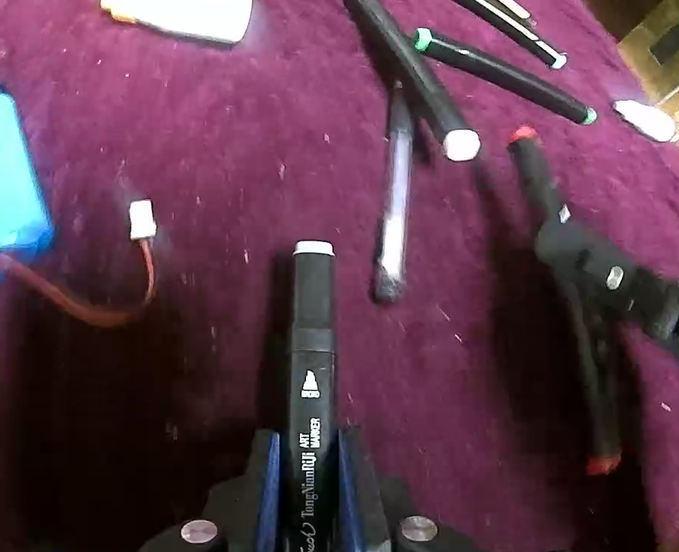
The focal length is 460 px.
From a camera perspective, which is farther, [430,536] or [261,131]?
[261,131]

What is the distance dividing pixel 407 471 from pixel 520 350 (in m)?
0.08

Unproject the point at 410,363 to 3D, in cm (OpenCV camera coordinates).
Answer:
(2.6, 3.1, 16.1)

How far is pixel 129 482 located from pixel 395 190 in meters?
0.14

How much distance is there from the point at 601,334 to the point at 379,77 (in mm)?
160

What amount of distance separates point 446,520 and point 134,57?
0.731 ft

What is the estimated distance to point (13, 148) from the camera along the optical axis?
4.62 inches

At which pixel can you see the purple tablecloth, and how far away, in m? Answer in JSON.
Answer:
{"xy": [194, 144], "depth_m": 0.165}

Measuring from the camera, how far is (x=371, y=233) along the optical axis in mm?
178

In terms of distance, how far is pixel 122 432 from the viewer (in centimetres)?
11.7

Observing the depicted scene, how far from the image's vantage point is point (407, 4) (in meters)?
0.27

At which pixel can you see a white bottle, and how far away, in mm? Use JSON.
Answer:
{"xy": [182, 7], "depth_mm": 171}

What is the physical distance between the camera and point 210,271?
14.7 centimetres

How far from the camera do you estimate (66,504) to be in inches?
4.00

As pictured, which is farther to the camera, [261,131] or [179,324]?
[261,131]

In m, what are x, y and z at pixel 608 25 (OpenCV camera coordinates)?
(1.639, -1.551, 2.161)

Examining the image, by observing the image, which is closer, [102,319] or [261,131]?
[102,319]

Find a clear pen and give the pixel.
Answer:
[393, 203]

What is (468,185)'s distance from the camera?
213 mm

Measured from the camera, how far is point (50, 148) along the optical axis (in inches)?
5.61
